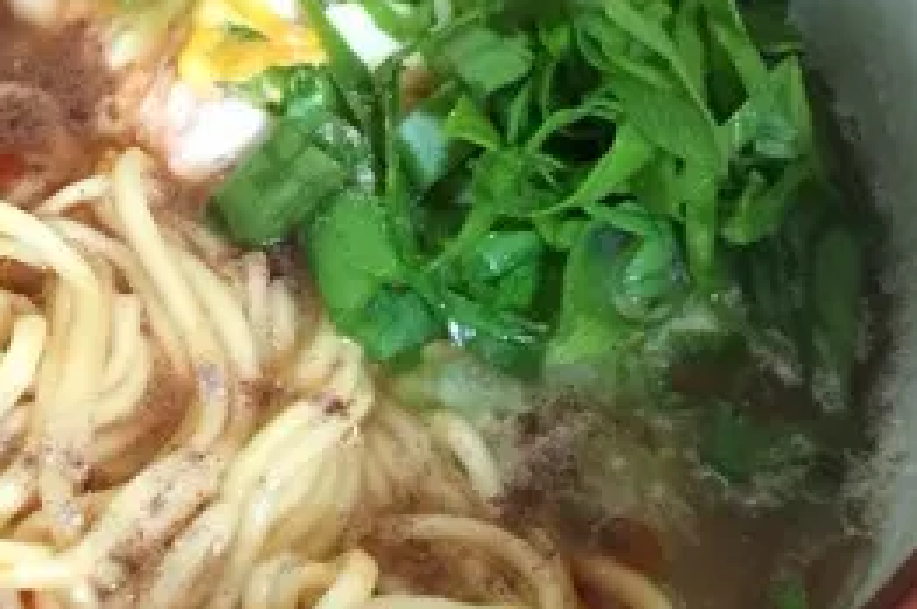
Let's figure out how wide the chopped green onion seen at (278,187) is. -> 0.9 cm
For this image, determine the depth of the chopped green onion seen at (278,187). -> 34.2 cm
